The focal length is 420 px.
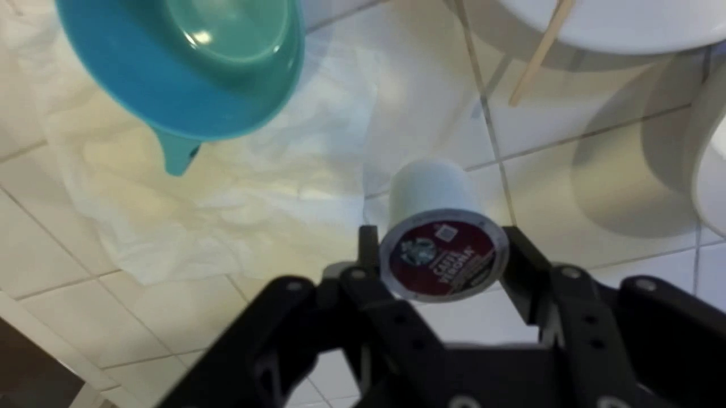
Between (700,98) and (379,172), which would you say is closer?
(700,98)

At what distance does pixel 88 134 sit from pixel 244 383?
252 millimetres

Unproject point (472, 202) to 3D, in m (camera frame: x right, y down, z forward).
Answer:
(0.040, -0.001, 0.154)

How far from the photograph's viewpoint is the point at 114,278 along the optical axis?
13.82 inches

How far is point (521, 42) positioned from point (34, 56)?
0.273m

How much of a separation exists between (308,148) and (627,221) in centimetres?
21.2

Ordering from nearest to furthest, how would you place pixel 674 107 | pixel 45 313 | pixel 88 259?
pixel 674 107
pixel 88 259
pixel 45 313

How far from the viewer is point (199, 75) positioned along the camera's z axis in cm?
21.7

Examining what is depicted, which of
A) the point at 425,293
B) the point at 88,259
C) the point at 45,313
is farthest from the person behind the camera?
the point at 45,313

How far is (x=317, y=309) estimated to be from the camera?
116 millimetres

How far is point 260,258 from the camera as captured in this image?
0.318 metres

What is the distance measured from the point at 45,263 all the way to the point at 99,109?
0.173 metres

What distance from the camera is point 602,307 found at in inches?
3.94

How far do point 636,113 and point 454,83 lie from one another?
10.3cm

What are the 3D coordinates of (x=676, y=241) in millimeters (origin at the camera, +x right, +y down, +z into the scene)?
(210, 24, 280)

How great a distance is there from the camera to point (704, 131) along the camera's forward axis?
0.175 m

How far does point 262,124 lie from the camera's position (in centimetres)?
18.5

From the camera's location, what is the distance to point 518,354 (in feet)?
0.308

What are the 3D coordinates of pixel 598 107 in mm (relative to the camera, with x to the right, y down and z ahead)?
(131, -54, 232)

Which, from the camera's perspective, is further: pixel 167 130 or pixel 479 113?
pixel 479 113

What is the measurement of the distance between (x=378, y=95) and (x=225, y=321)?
25.2cm

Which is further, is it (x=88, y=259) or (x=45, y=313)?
(x=45, y=313)

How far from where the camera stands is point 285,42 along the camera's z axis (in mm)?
215
